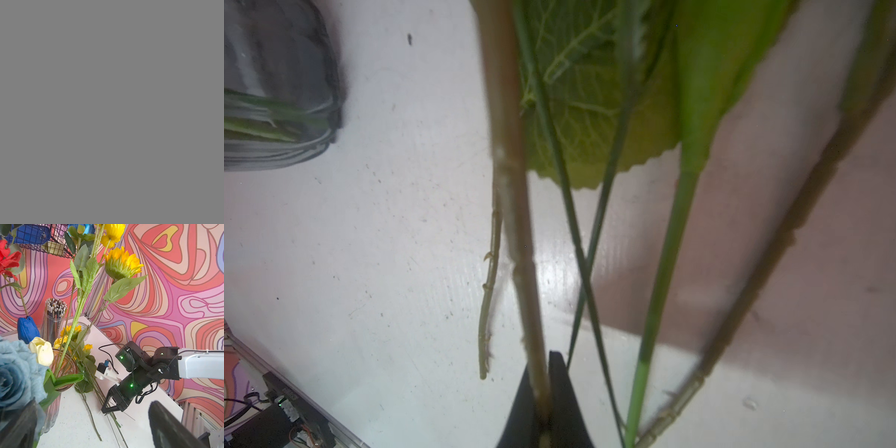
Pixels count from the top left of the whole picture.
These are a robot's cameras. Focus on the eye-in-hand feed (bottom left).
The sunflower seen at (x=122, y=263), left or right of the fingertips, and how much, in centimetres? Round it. Estimate: 6 centimetres right.
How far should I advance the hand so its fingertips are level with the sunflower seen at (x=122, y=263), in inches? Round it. About 9 inches, forward only.
